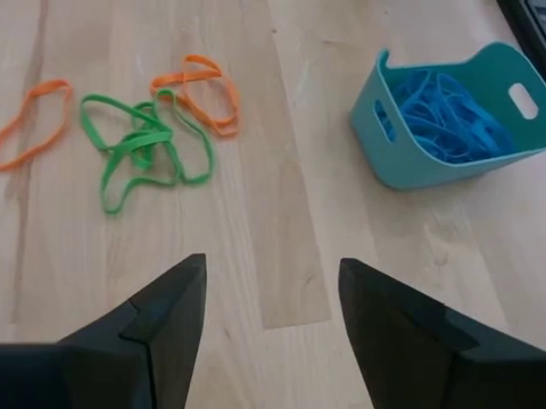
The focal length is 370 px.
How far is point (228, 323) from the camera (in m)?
0.225
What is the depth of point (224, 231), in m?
0.248
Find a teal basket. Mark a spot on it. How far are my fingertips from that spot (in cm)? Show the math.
Where the fingertips would meet: pixel (276, 269), depth ~ 10.9 cm
Teal basket: pixel (407, 169), depth ~ 25.9 cm
Forward = object depth - fingertip depth = 25.9 - 10.9 = 15.0 cm
Right of the fingertips ~ 10.7 cm
Down from the fingertips ~ -4.4 cm
Total distance = sqrt(forward**2 + right**2 + down**2) = sqrt(15.0**2 + 10.7**2 + (-4.4)**2) = 18.9 cm
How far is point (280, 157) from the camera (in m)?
0.282
